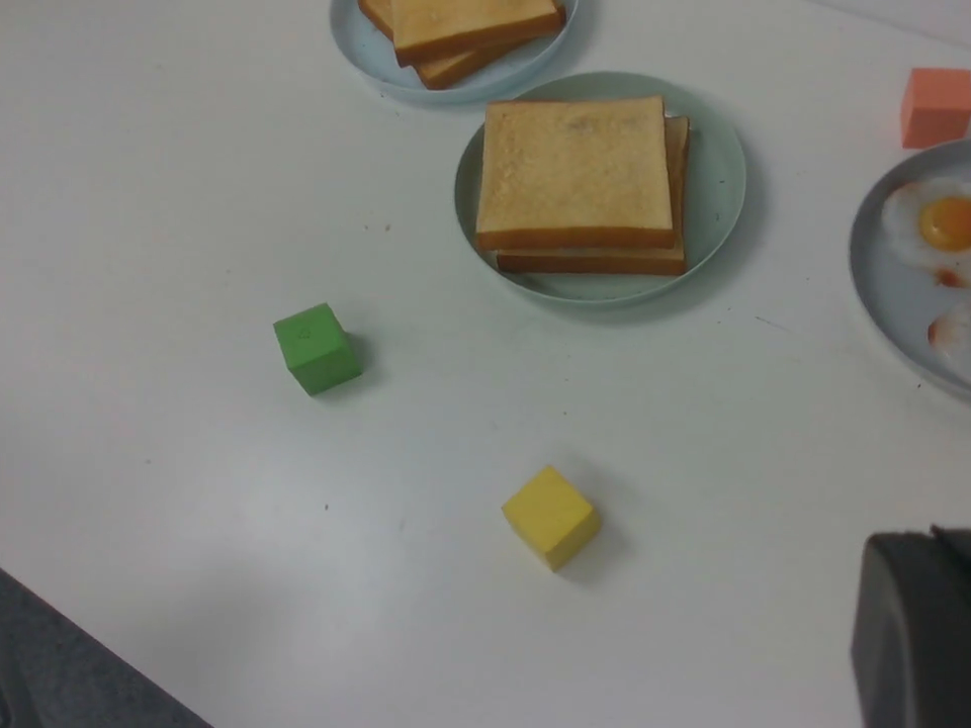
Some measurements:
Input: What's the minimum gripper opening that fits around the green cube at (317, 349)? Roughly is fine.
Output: Around 4 centimetres
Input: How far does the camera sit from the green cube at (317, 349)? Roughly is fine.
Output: Around 53 centimetres
